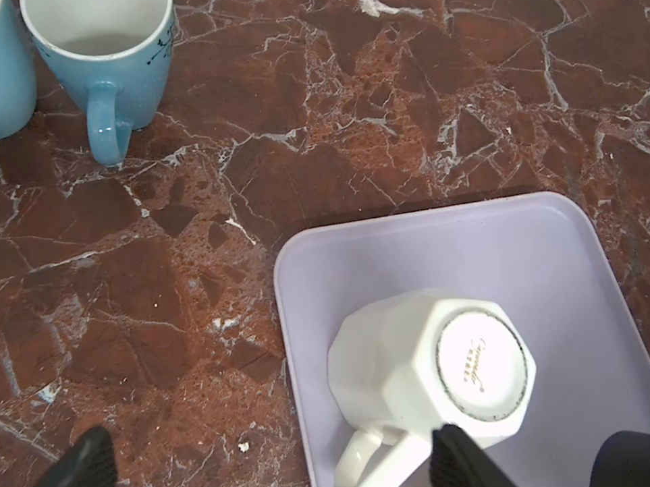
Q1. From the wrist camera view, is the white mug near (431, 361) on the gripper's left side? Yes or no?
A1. no

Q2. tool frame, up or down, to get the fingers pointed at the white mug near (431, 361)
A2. down

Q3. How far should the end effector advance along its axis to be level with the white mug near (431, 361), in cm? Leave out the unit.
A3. 9.2

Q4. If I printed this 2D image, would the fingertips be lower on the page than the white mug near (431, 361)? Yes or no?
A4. yes

